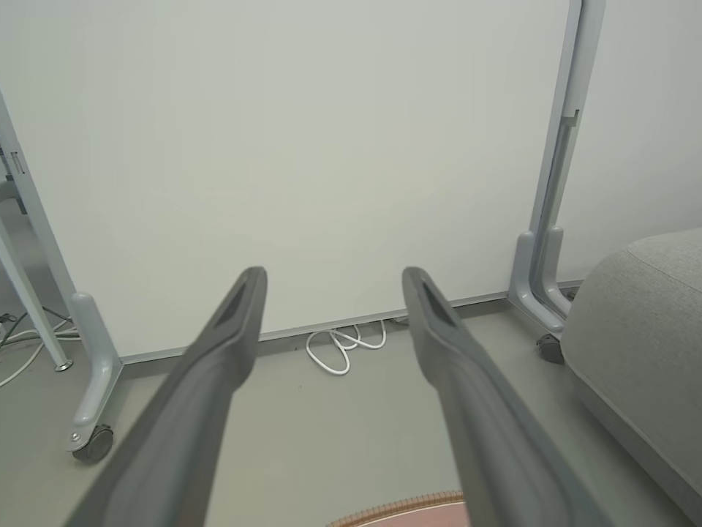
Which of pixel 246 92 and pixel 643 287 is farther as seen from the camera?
pixel 246 92

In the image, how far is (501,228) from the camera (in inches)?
32.17

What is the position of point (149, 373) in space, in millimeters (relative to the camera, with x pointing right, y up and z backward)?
(-464, -254, -815)

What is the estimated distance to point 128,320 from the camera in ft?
2.365

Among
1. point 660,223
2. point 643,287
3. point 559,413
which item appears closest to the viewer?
point 643,287

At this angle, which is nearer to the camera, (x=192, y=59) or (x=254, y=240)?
(x=192, y=59)

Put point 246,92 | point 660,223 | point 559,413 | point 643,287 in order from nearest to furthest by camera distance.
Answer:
1. point 643,287
2. point 246,92
3. point 559,413
4. point 660,223

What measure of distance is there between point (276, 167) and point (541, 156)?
1.821ft

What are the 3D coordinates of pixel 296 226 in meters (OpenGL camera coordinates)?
(-0.107, 0.074, -0.705)

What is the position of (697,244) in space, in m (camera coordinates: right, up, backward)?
(0.498, 0.028, -0.500)

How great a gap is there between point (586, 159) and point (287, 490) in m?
0.888

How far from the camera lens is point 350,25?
565 millimetres

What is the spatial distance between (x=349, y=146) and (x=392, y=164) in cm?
9.3

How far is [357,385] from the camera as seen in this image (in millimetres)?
765

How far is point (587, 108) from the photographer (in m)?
0.727

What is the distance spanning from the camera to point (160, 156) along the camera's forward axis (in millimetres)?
592

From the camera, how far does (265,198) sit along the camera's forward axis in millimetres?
666

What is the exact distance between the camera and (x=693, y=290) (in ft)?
1.447

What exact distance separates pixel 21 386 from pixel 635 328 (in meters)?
1.212

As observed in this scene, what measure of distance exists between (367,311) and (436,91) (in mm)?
485

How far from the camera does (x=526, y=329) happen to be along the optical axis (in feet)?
2.944

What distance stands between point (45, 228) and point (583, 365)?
37.49 inches
